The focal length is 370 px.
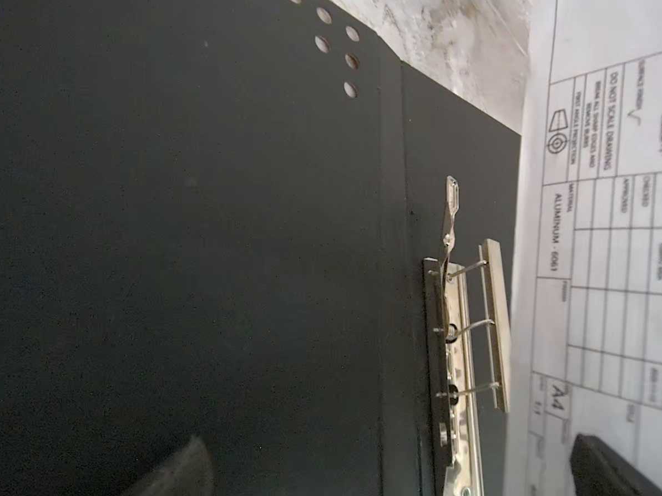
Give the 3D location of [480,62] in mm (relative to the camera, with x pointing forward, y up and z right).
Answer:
(256, 125, 109)

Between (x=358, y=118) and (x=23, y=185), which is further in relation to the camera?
(x=358, y=118)

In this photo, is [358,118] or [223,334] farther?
[358,118]

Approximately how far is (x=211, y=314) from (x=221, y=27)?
0.315ft

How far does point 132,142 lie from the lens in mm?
115

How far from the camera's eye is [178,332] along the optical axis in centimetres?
10.7

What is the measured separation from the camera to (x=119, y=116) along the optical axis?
115 millimetres

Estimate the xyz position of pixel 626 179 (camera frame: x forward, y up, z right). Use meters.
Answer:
(0.085, 0.017, 0.076)

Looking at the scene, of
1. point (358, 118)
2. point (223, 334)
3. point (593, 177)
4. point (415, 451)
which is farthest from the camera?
point (358, 118)

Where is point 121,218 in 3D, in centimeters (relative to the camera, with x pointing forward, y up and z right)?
(10.8, 0.7, -5.4)

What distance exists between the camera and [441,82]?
0.221m

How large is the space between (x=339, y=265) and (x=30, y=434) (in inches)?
3.52

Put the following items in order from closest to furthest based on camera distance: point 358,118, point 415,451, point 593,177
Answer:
point 593,177 < point 415,451 < point 358,118

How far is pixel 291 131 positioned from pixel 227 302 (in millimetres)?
65

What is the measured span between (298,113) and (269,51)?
2.5cm

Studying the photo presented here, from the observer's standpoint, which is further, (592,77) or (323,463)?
(323,463)

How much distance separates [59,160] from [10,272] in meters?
0.028

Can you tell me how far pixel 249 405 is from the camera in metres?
0.111

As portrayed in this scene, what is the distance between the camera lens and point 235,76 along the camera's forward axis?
0.139m

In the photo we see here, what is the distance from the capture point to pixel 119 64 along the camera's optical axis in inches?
4.67

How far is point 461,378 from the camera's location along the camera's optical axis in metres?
0.156

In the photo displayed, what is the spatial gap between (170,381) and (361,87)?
0.447 ft

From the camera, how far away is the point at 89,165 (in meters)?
0.107
